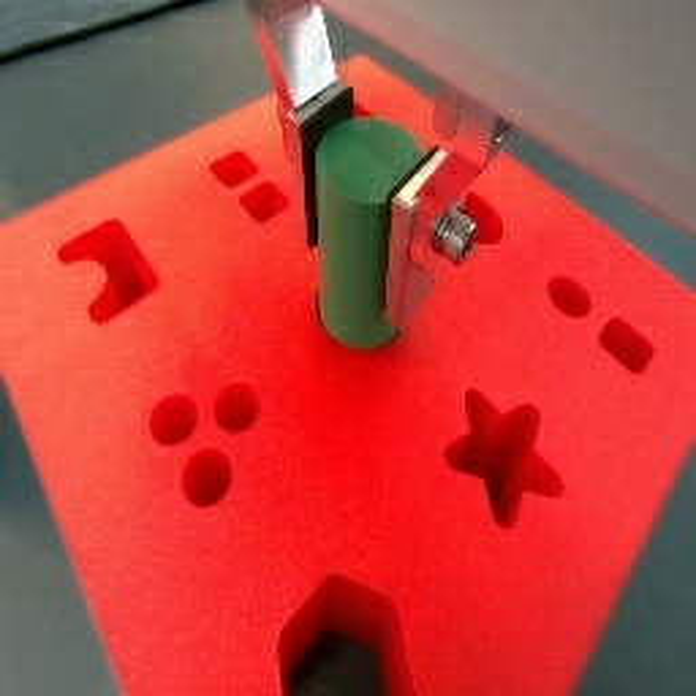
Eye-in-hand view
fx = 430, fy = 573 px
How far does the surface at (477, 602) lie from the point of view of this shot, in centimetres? about 12 cm
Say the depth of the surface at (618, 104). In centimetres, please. about 6 cm
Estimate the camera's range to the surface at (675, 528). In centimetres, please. about 18 cm
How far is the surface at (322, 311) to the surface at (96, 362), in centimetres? about 8 cm
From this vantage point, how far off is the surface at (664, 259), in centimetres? about 27 cm
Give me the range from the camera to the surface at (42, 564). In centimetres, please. about 16 cm
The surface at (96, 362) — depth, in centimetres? about 15 cm
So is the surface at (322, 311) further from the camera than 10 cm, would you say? yes
